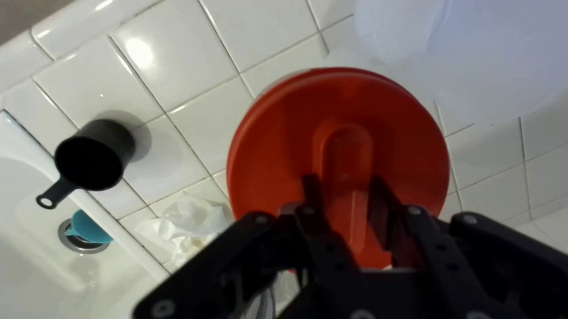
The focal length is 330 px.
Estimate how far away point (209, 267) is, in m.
0.09
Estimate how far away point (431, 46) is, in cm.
42.0
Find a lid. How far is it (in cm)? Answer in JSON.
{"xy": [284, 146], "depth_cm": 16.4}
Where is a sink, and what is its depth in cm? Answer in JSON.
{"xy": [26, 275], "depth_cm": 74.6}
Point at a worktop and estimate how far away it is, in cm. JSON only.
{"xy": [199, 112], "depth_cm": 43.3}
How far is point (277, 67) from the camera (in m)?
0.41
